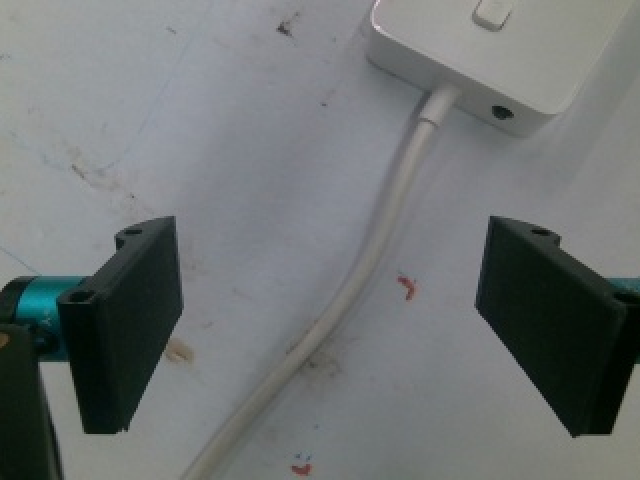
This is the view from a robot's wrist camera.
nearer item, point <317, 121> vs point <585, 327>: point <585, 327>
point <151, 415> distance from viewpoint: 8 inches
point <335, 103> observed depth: 8 inches
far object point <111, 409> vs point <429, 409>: point <429, 409>
